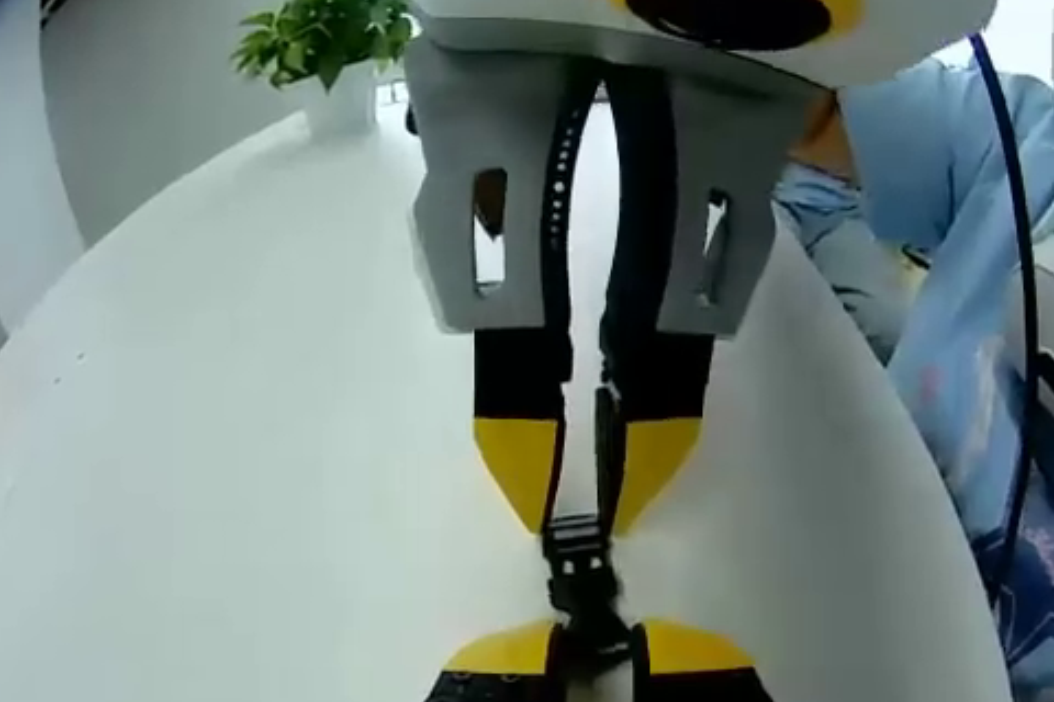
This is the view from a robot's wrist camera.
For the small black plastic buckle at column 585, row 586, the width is 0.020 meters.
